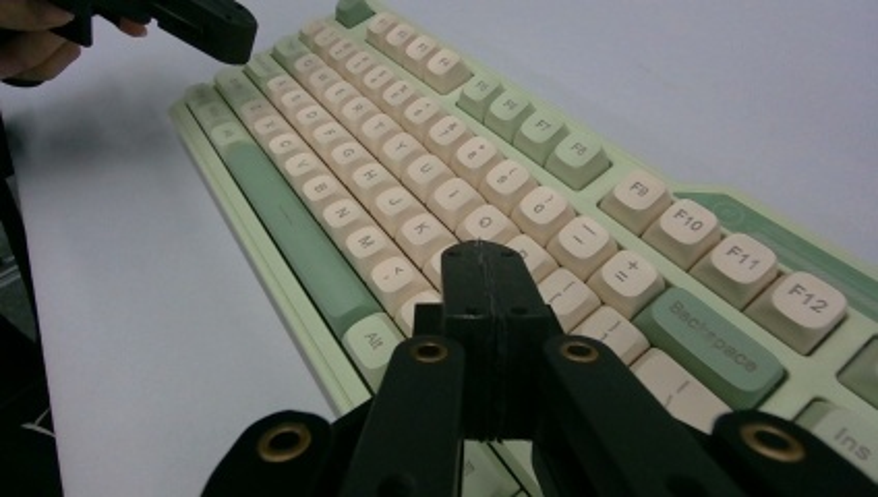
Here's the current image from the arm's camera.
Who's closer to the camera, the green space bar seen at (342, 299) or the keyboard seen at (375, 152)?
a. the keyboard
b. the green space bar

b

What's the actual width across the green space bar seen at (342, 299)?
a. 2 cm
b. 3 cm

a

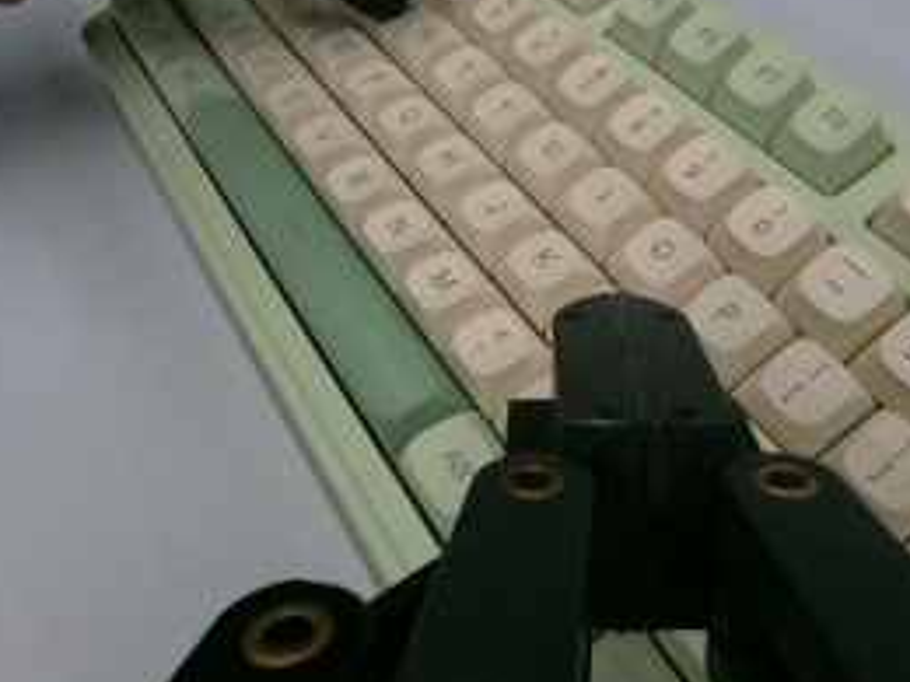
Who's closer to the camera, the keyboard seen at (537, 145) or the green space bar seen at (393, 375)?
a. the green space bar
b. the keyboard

a

